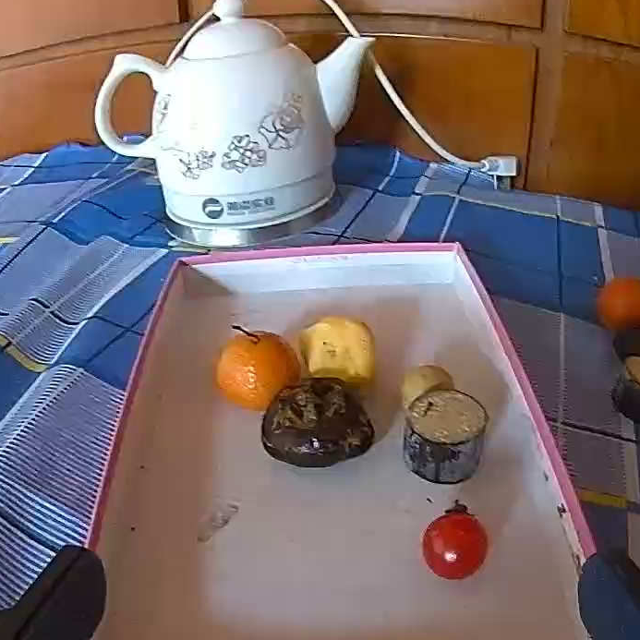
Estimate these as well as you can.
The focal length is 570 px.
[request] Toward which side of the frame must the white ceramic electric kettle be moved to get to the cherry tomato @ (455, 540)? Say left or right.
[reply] Right
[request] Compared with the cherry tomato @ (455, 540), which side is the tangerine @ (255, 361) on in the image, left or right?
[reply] Left
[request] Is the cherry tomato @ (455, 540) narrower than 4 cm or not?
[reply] Yes
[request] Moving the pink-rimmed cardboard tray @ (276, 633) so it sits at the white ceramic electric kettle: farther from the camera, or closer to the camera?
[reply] Farther
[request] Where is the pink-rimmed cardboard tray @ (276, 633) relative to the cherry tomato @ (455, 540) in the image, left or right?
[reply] Left
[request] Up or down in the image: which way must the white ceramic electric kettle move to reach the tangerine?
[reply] Down
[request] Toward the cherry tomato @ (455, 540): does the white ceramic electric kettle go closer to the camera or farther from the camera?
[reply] Closer
